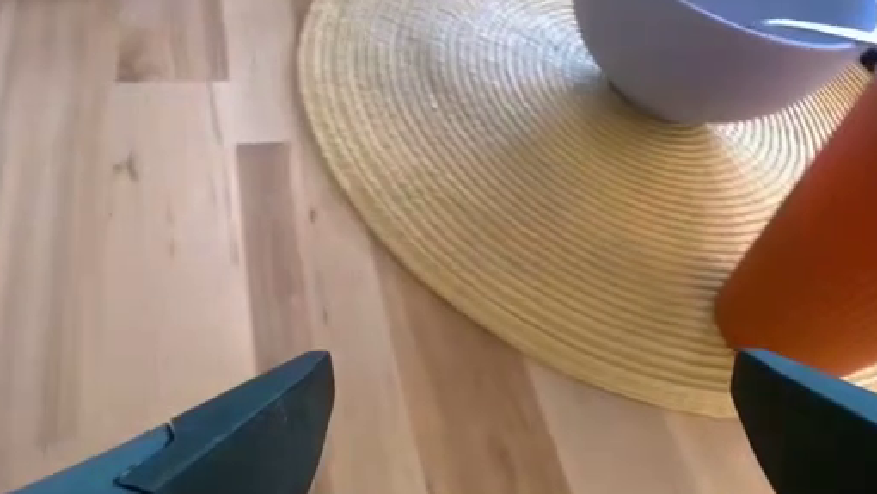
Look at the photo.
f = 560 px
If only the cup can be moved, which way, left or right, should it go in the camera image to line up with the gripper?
left
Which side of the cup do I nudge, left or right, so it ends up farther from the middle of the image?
left
